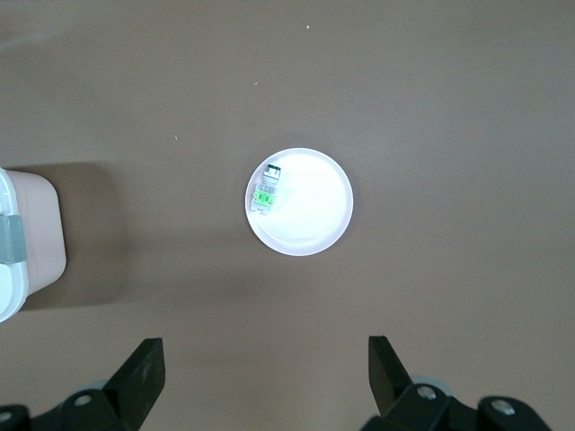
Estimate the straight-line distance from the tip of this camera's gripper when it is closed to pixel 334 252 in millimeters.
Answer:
468

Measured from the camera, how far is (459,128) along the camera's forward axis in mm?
604

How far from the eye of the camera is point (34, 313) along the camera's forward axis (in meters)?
0.63

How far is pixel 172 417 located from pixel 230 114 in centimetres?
56.8

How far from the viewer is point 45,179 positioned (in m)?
0.59

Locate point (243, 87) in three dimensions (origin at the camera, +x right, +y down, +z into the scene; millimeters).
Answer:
(-78, -223, 598)

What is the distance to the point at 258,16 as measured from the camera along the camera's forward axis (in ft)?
1.93

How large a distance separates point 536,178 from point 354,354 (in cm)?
45.4

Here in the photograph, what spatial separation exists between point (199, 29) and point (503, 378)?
2.737 ft

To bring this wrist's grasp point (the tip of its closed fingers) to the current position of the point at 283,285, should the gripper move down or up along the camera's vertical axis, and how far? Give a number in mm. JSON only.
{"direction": "down", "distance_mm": 63}

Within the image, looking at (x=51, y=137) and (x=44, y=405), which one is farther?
(x=44, y=405)

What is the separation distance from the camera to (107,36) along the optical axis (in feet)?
1.93

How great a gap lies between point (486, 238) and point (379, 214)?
19.9cm

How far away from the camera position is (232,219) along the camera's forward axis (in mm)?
617

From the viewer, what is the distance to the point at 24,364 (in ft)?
2.10

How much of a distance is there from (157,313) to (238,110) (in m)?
0.39

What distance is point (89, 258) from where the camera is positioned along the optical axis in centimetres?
62.2

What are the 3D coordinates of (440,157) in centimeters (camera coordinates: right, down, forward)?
(26.6, -10.4, 60.8)

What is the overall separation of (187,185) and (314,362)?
395 millimetres

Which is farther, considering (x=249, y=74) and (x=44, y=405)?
(x=44, y=405)

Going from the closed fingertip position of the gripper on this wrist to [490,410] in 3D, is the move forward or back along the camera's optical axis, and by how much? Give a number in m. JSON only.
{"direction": "back", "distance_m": 0.070}

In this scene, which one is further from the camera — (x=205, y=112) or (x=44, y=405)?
(x=44, y=405)

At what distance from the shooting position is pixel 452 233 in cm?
62.0

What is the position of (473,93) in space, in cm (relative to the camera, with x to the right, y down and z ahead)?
(31.9, -21.4, 59.9)

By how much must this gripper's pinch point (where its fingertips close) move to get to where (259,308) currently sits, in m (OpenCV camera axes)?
(-0.044, 0.106, 0.466)
